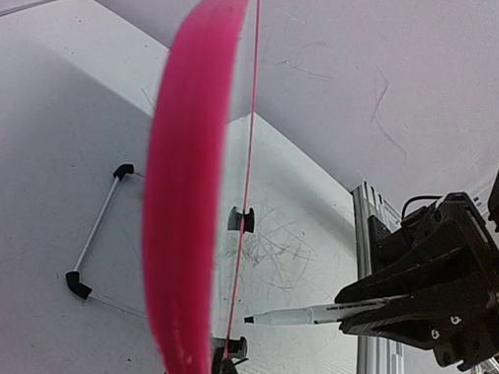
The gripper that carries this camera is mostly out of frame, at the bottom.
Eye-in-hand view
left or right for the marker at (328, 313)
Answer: right
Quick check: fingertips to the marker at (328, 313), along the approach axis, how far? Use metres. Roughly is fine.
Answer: 0.05 m
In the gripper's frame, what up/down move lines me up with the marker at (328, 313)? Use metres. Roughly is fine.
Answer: 0.03 m down
